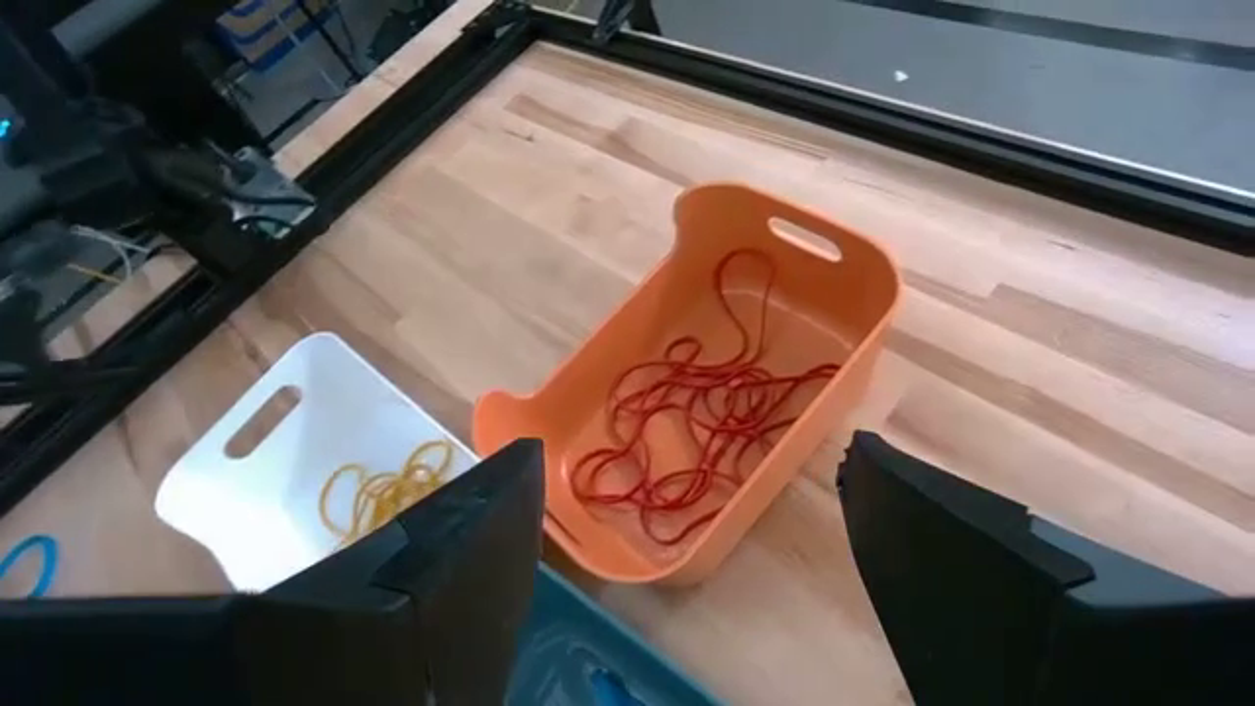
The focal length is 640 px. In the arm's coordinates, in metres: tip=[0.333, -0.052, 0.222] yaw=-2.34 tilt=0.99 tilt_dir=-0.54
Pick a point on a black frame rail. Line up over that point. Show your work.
Black frame rail: pixel (1201, 212)
Spot straight below the gripper: (832, 663)
Error right in the image ≈ 0.230 m
Error up in the image ≈ 0.210 m
Image right, in the arm's axes = (cos(yaw), sin(yaw)) = (cos(-2.34), sin(-2.34)) = (-0.696, -0.718)
Image up, in the arm's axes = (-sin(yaw), cos(yaw)) = (0.718, -0.696)
Move = error right · image right + error up · image up = 0.230 · (-0.696, -0.718) + 0.210 · (0.718, -0.696) = (-0.009, -0.311) m
Target = tip + move = (0.333, -0.052) + (-0.009, -0.311) = (0.324, -0.363) m
Distance to move = √((-0.009)² + (-0.311)²) = 0.311 m
Lined up already (within 0.02 m)? 0.311 ≥ 0.02, so no
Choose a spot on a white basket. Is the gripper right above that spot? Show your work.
White basket: pixel (238, 503)
Spot straight below the gripper: (832, 663)
Error right in the image ≈ -0.350 m
Error up in the image ≈ 0.101 m
Image right, in the arm's axes = (cos(yaw), sin(yaw)) = (cos(-2.34), sin(-2.34)) = (-0.696, -0.718)
Image up, in the arm's axes = (-sin(yaw), cos(yaw)) = (0.718, -0.696)
Move = error right · image right + error up · image up = -0.350 · (-0.696, -0.718) + 0.101 · (0.718, -0.696) = (0.316, 0.181) m
Target = tip + move = (0.333, -0.052) + (0.316, 0.181) = (0.649, 0.129) m
Distance to move = √(0.316² + 0.181²) = 0.364 m
Lined up (within 0.02 m)? 0.364 ≥ 0.02, so no
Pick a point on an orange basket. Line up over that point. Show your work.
Orange basket: pixel (826, 310)
Spot straight below the gripper: (832, 663)
Error right in the image ≈ 0.028 m
Error up in the image ≈ 0.183 m
Image right, in the arm's axes = (cos(yaw), sin(yaw)) = (cos(-2.34), sin(-2.34)) = (-0.696, -0.718)
Image up, in the arm's axes = (-sin(yaw), cos(yaw)) = (0.718, -0.696)
Move = error right · image right + error up · image up = 0.028 · (-0.696, -0.718) + 0.183 · (0.718, -0.696) = (0.112, -0.147) m
Target = tip + move = (0.333, -0.052) + (0.112, -0.147) = (0.445, -0.199) m
Distance to move = √(0.112² + (-0.147)²) = 0.185 m
Lined up already (within 0.02 m)? 0.185 ≥ 0.02, so no
